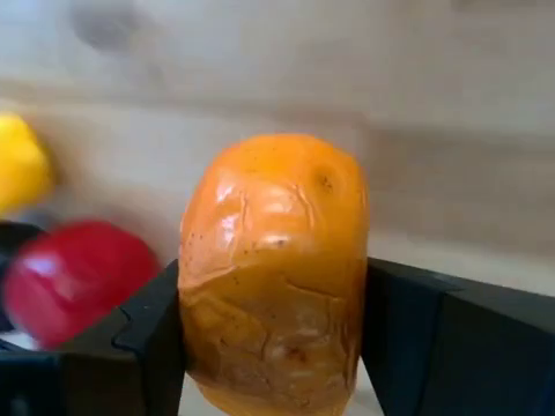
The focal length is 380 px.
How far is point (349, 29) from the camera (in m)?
0.110
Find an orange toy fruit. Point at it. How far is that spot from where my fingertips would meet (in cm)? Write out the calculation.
Where the fingertips would meet: at (265, 273), depth ~ 10.9 cm
Orange toy fruit: at (272, 277), depth ~ 7.2 cm
Ahead = object depth - fingertip depth = 7.2 - 10.9 = -3.7 cm
Right of the fingertips ~ -0.2 cm
Down from the fingertips ~ -0.5 cm
Distance = sqrt(ahead**2 + right**2 + down**2) = sqrt((-3.7)**2 + (-0.2)**2 + (-0.5)**2) = 3.7 cm
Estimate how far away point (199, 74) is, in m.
0.135
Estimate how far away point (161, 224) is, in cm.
17.8
